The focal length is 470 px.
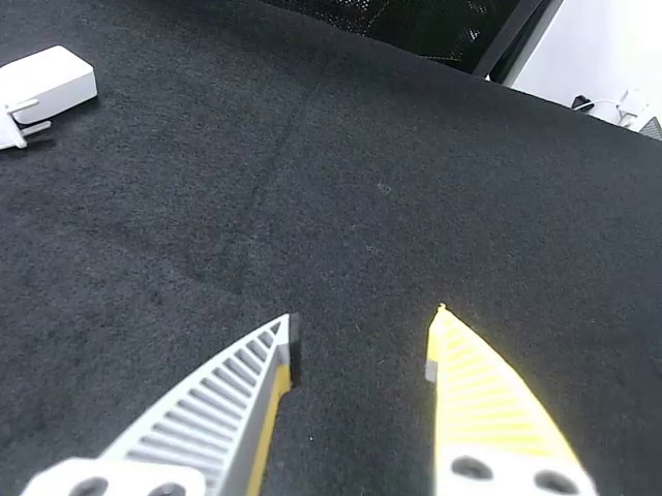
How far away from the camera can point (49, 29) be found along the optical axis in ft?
0.951

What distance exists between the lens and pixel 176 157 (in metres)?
0.253

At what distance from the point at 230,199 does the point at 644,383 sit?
232 mm

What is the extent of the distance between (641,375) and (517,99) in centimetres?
23.2

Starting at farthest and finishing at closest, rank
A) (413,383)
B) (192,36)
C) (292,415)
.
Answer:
(192,36)
(413,383)
(292,415)

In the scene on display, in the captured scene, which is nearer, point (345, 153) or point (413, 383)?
point (413, 383)

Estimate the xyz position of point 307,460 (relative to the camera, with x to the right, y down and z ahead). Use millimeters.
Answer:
(-5, 82, 177)

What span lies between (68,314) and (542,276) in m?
0.240

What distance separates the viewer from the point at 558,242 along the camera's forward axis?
289mm

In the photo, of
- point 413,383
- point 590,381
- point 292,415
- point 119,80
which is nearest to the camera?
point 292,415

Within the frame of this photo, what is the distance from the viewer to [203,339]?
0.640 feet

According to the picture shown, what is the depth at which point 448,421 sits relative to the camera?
0.101 m

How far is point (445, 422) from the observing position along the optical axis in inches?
3.98

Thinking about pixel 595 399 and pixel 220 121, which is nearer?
pixel 595 399

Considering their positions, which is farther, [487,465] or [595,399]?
[595,399]

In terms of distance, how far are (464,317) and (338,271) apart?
0.068 metres

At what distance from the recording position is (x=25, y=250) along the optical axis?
0.200m

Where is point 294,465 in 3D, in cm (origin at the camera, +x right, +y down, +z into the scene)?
(-1.0, 8.3, 17.5)

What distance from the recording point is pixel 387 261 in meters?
0.245

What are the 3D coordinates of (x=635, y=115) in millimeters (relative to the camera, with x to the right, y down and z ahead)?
(796, -318, 1187)

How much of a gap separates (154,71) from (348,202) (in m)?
0.146

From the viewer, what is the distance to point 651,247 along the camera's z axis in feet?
1.012
